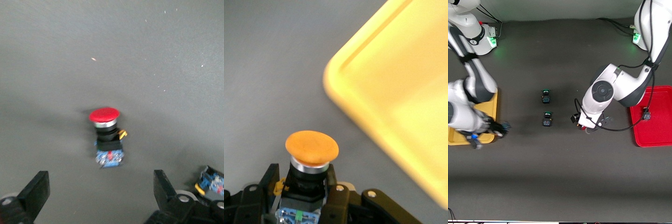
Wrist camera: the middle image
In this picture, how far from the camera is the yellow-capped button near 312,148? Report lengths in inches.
5.0in.
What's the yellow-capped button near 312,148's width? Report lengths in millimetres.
39mm.
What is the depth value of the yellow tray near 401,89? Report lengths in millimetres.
251mm.
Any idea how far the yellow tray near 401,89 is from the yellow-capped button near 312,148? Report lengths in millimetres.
186mm.
